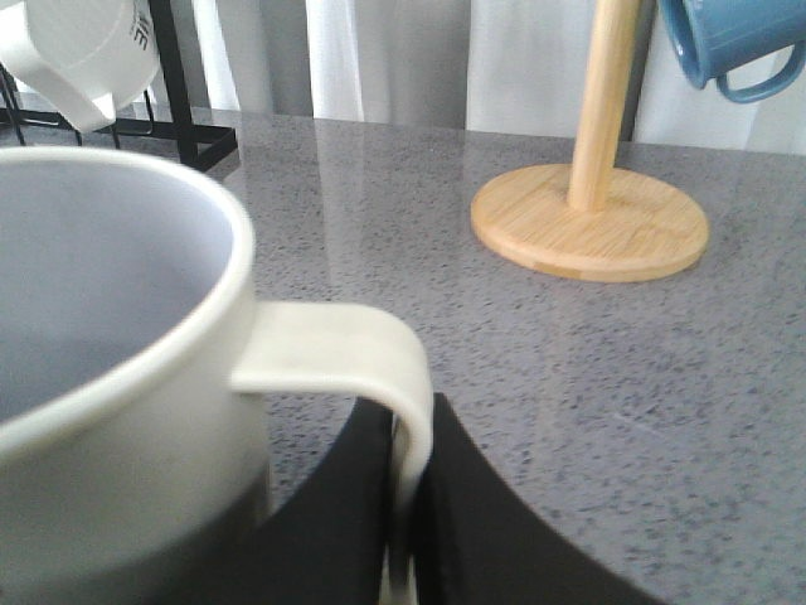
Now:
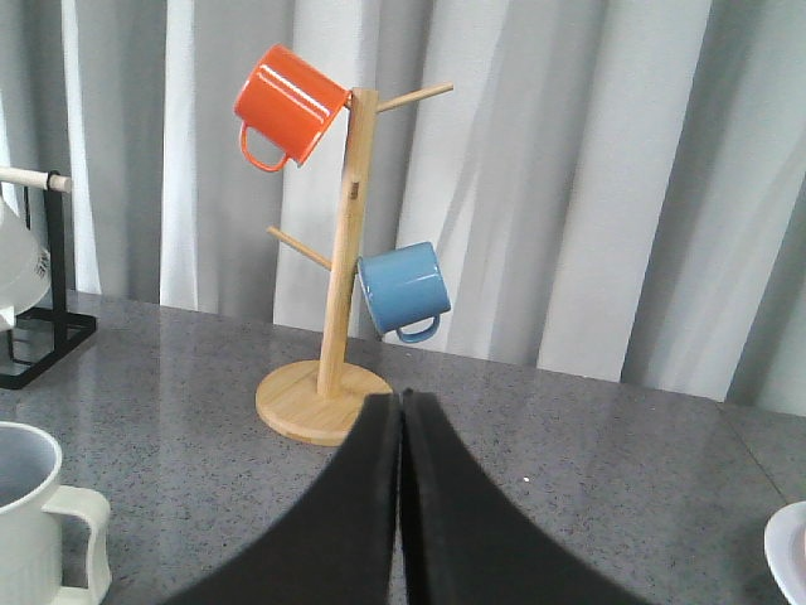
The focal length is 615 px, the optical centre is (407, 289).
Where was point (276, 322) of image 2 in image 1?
[472, 127]
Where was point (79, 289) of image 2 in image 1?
[212, 107]
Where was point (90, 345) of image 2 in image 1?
[231, 166]
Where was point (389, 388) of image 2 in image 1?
[685, 196]
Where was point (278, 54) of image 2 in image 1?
out of view
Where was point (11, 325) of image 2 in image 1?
[111, 122]
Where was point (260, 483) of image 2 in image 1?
[514, 340]
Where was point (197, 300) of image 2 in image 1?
[361, 108]
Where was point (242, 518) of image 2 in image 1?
[500, 398]
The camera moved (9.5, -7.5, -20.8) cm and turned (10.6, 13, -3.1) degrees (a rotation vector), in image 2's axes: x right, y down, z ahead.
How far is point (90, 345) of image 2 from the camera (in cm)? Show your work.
Same point in image 1: (231, 166)
Lens distortion: small
Corrected for the turn = (231, 166) rotated by (-10.6, -13, 3.1) degrees = (77, 262)
Disparity in y = 262 - 345 = -83 px
Pixels from centre = 262 - 289 = -27 px
Depth = (focal length * move down - pixels from centre * move ahead) / disparity = (615 * (-7.5) - (-27) * (-20.8)) / (-83) = (-4612.5 - 561.6) / (-83) = -5174.1 / (-83) = 62.3 cm
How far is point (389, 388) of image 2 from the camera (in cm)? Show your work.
Same point in image 1: (685, 196)
Lens distortion: small
Corrected for the turn = (685, 196) rotated by (-10.6, -13, 3.1) degrees = (530, 324)
Disparity in x = 530 - 389 = 141 px
Pixels from centre = 530 - 407 = 123 px
Depth = (focal length * move right - pixels from centre * move ahead) / disparity = (615 * 9.5 - 123 * (-20.8)) / 141 = (5842.5 - (-2558.4)) / 141 = 8400.9 / 141 = 59.6 cm
